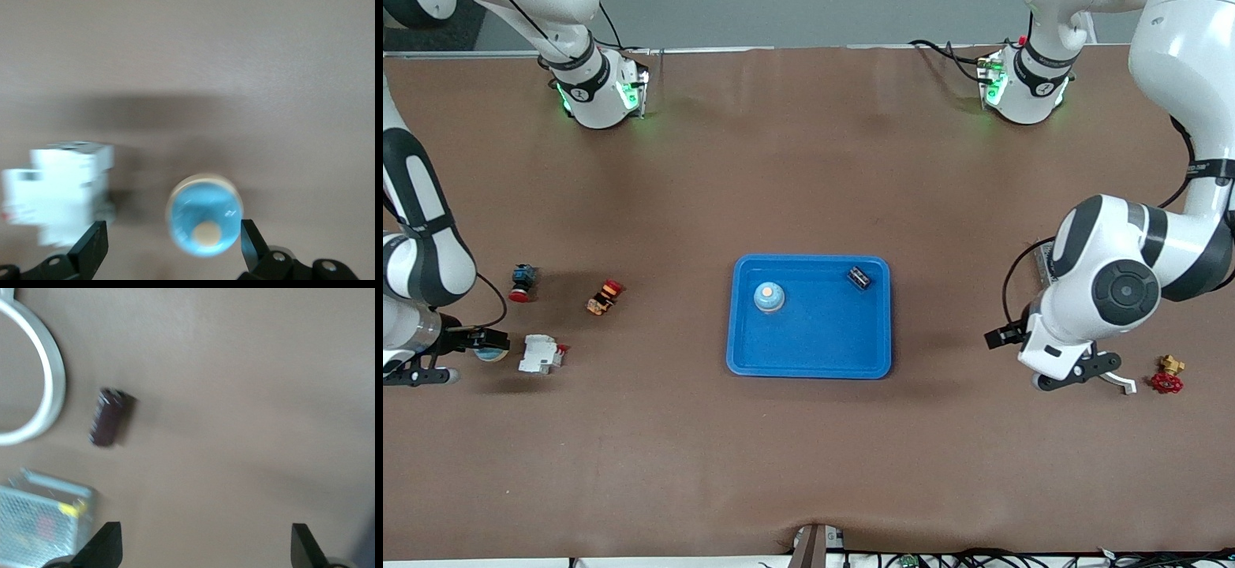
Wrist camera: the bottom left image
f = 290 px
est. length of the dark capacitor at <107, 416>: 0.07 metres.
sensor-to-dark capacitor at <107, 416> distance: 0.30 metres.
